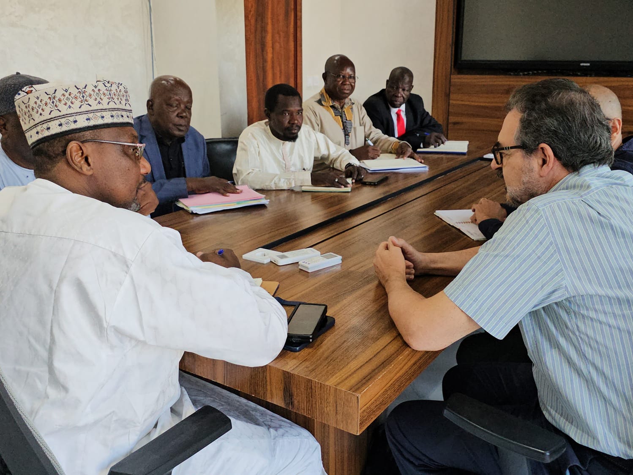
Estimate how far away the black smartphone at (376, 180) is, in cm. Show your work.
Opposite edges: (360, 181), (388, 179)
True size across the view ≈ 14.0 cm
Apparent size = √((388 − 360)² + (181 − 179)²) = 28 px
Focal length ≈ 610 px
Distance from the camera = focal length × true size / apparent size = 610 × 14.0 / 28 = 305.0 cm
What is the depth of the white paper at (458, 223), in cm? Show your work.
Opposite edges: (436, 210), (483, 240)
True size across the view ≈ 21.0 cm
Apparent size = √((483 − 436)² + (240 − 210)²) = 56 px
Distance from the camera = focal length × true size / apparent size = 610 × 21.0 / 56 = 228.8 cm
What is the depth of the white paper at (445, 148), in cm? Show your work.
Opposite edges: (416, 149), (467, 150)
True size across the view ≈ 33.2 cm
Apparent size = √((467 − 416)² + (150 − 149)²) = 51 px
Distance from the camera = focal length × true size / apparent size = 610 × 33.2 / 51 = 397.1 cm
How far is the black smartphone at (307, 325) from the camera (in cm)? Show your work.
Opposite edges: (288, 321), (326, 321)
True size across the view ≈ 8.2 cm
Apparent size = 326 − 288 = 38 px
Distance from the camera = focal length × true size / apparent size = 610 × 8.2 / 38 = 131.6 cm
